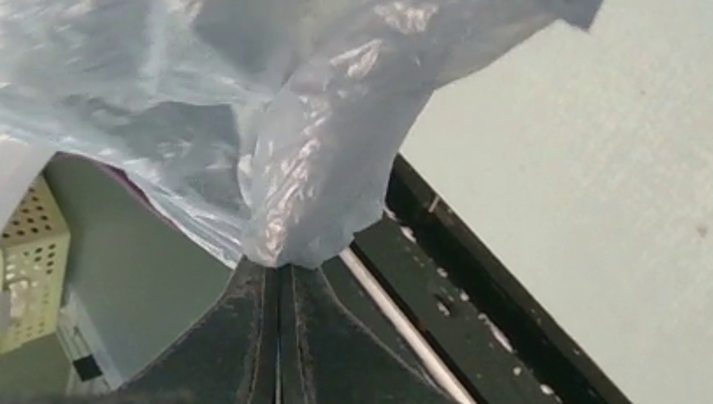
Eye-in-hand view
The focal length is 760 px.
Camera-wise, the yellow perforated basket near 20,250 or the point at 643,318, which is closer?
The point at 643,318
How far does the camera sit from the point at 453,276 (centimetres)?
42.8 cm
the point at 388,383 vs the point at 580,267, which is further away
The point at 580,267
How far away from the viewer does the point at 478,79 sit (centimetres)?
38.5 cm
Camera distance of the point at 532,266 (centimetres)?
38.7 cm
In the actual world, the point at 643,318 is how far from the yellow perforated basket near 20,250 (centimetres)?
67.1 cm
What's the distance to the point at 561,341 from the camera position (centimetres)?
38.6 cm
